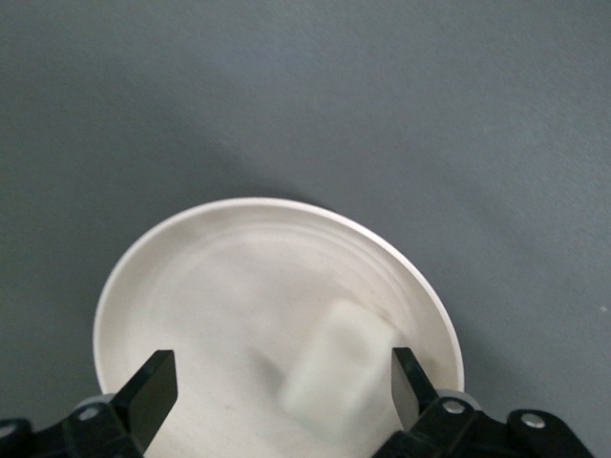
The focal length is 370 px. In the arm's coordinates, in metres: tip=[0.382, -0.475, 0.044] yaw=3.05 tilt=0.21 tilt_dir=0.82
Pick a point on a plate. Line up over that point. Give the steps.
Plate: at (191, 278)
Going straight down, the gripper lands at: (301, 321)
Offset right in the picture ≈ -0.062 m
Offset up in the picture ≈ 0.025 m
Picture right, in the arm's axes = (cos(yaw), sin(yaw)) = (cos(3.05), sin(3.05)) = (-0.996, 0.091)
Picture up, in the arm's axes = (-sin(yaw), cos(yaw)) = (-0.091, -0.996)
Move = offset right × picture right + offset up × picture up = -0.062 × (-0.996, 0.091) + 0.025 × (-0.091, -0.996) = (0.059, -0.031) m
New position = tip + move = (0.382, -0.475) + (0.059, -0.031) = (0.441, -0.506) m
Distance to move = √(0.059² + (-0.031)²) = 0.067 m
Lined up to begin with (within 0.02 m)? 0.067 ≥ 0.02, so no
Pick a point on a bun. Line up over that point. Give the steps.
Bun: at (334, 370)
Going straight down, the gripper lands at: (301, 321)
Offset right in the picture ≈ 0.019 m
Offset up in the picture ≈ -0.031 m
Picture right, in the arm's axes = (cos(yaw), sin(yaw)) = (cos(3.05), sin(3.05)) = (-0.996, 0.091)
Picture up, in the arm's axes = (-sin(yaw), cos(yaw)) = (-0.091, -0.996)
Move = offset right × picture right + offset up × picture up = 0.019 × (-0.996, 0.091) + (-0.031) × (-0.091, -0.996) = (-0.016, 0.033) m
New position = tip + move = (0.382, -0.475) + (-0.016, 0.033) = (0.366, -0.442) m
Distance to move = √((-0.016)² + 0.033²) = 0.037 m
Lined up to begin with (within 0.02 m)? 0.037 ≥ 0.02, so no
